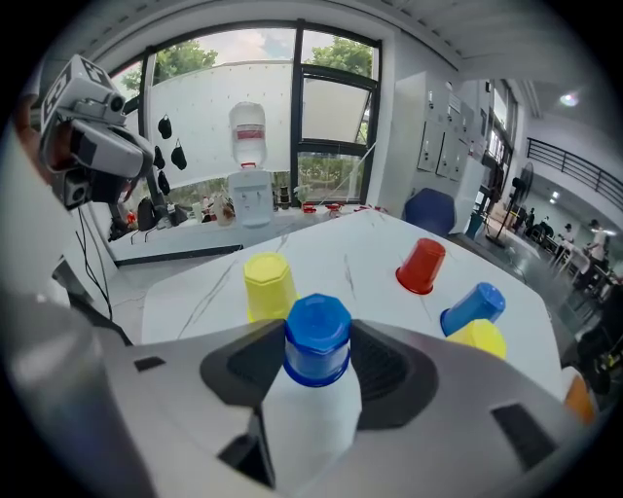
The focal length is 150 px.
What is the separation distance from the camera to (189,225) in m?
1.247

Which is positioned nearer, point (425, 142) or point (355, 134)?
point (425, 142)

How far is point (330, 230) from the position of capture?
0.392m

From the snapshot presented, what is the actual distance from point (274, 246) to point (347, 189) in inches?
69.94

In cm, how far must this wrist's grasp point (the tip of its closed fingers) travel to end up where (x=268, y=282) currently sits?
5.0

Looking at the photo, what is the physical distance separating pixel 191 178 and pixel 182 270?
40.65 inches

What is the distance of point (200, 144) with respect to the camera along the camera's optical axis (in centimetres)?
111.4

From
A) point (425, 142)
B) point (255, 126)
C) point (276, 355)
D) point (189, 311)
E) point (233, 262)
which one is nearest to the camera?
point (276, 355)

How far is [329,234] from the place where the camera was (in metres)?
0.369

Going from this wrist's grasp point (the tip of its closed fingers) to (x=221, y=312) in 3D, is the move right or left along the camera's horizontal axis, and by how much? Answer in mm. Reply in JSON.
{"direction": "left", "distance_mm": 126}

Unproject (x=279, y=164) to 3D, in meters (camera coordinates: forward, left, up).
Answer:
(1.446, 0.398, 0.902)

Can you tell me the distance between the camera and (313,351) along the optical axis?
0.312 feet

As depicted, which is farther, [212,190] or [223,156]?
[212,190]

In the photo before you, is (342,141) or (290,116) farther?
(342,141)

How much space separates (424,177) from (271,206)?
4.611ft

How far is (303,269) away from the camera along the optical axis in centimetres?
25.9

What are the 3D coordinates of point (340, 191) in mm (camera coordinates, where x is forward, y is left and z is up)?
(1830, -308, 741)

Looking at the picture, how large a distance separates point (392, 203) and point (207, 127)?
82.04 inches

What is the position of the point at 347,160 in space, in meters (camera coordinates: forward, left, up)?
(1.608, -0.368, 1.053)

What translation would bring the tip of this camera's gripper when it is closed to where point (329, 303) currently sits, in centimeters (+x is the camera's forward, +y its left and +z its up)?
(0.8, -1.7, 0.8)

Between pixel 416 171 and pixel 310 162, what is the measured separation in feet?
3.588

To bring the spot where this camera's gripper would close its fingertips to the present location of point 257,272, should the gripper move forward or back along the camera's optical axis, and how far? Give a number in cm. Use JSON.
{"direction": "forward", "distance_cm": 3.1}

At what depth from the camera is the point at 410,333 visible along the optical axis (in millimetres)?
71

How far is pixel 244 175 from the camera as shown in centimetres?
91.8

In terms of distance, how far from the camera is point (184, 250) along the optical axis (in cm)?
134.8

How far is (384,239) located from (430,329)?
0.803 ft

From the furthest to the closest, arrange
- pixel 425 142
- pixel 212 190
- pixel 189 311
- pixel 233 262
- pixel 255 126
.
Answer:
1. pixel 212 190
2. pixel 425 142
3. pixel 255 126
4. pixel 233 262
5. pixel 189 311
